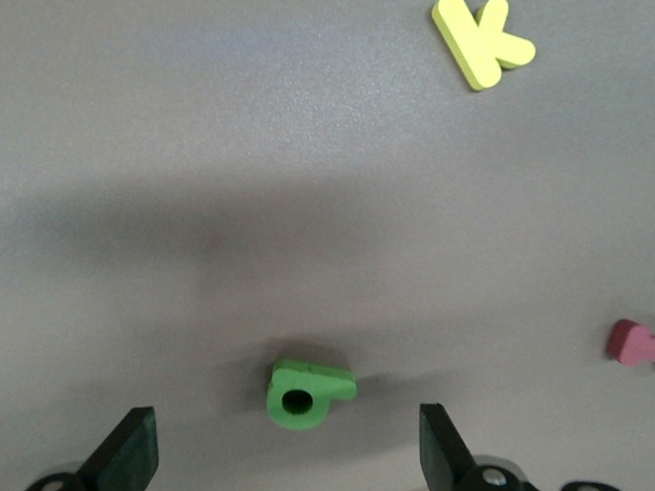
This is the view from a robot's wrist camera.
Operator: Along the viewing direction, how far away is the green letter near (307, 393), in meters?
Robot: ~0.173 m
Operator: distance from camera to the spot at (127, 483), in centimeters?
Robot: ~12.3 cm
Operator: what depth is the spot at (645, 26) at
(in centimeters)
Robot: ~15.8 cm
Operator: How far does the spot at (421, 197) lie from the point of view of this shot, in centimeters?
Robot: ~16.2 cm
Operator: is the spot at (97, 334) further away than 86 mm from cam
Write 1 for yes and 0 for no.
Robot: 1
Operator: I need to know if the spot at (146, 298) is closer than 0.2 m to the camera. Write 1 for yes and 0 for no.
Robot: 1
